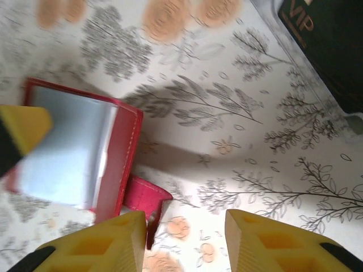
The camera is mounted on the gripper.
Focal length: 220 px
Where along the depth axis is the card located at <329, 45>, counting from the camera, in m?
Approximately 0.11 meters.
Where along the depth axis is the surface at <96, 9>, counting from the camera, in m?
Approximately 0.20 meters.
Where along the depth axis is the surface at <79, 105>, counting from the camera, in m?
Approximately 0.18 meters.
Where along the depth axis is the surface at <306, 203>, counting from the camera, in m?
Approximately 0.13 meters.
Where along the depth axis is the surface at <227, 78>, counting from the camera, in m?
Approximately 0.15 meters.
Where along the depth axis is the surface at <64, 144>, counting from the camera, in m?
Approximately 0.18 meters.
